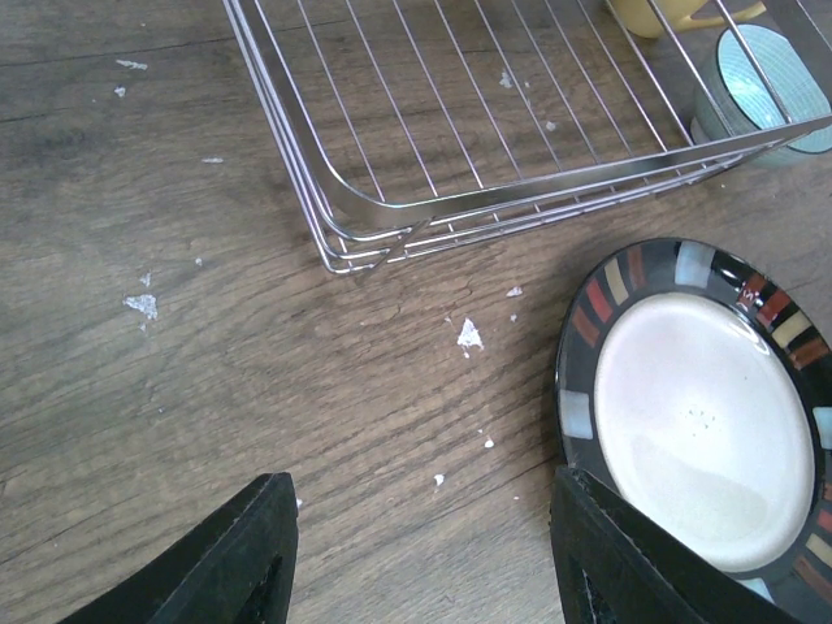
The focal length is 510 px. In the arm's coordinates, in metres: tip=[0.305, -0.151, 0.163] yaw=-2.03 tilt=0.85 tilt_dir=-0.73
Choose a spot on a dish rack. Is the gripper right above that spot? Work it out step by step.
Dish rack: at (437, 124)
Going straight down, the gripper lands at: (324, 511)
Error right in the picture ≈ 0.056 m
Error up in the picture ≈ 0.231 m
Picture right, in the arm's axes = (cos(yaw), sin(yaw)) = (cos(-2.03), sin(-2.03)) = (-0.443, -0.896)
Picture up, in the arm's axes = (-sin(yaw), cos(yaw)) = (0.896, -0.443)
Move = error right × picture right + error up × picture up = 0.056 × (-0.443, -0.896) + 0.231 × (0.896, -0.443) = (0.182, -0.153) m
Target = tip + move = (0.305, -0.151) + (0.182, -0.153) = (0.487, -0.304) m
Distance to move = √(0.182² + (-0.153)²) = 0.238 m
Lined up (within 0.02 m)? 0.238 ≥ 0.02, so no
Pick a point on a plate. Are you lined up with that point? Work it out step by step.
Plate: at (694, 371)
Going straight down, the gripper lands at: (324, 511)
Error right in the picture ≈ 0.217 m
Error up in the picture ≈ 0.080 m
Picture right, in the arm's axes = (cos(yaw), sin(yaw)) = (cos(-2.03), sin(-2.03)) = (-0.443, -0.896)
Picture up, in the arm's axes = (-sin(yaw), cos(yaw)) = (0.896, -0.443)
Move = error right × picture right + error up × picture up = 0.217 × (-0.443, -0.896) + 0.080 × (0.896, -0.443) = (-0.024, -0.230) m
Target = tip + move = (0.305, -0.151) + (-0.024, -0.230) = (0.281, -0.381) m
Distance to move = √((-0.024)² + (-0.230)²) = 0.231 m
Lined up (within 0.02 m)? 0.231 ≥ 0.02, so no
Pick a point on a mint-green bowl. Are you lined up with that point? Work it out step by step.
Mint-green bowl: at (744, 113)
Going straight down, the gripper lands at: (324, 511)
Error right in the picture ≈ 0.250 m
Error up in the picture ≈ 0.243 m
Picture right, in the arm's axes = (cos(yaw), sin(yaw)) = (cos(-2.03), sin(-2.03)) = (-0.443, -0.896)
Picture up, in the arm's axes = (-sin(yaw), cos(yaw)) = (0.896, -0.443)
Move = error right × picture right + error up × picture up = 0.250 × (-0.443, -0.896) + 0.243 × (0.896, -0.443) = (0.107, -0.332) m
Target = tip + move = (0.305, -0.151) + (0.107, -0.332) = (0.412, -0.483) m
Distance to move = √(0.107² + (-0.332)²) = 0.349 m
Lined up (within 0.02 m)? 0.349 ≥ 0.02, so no
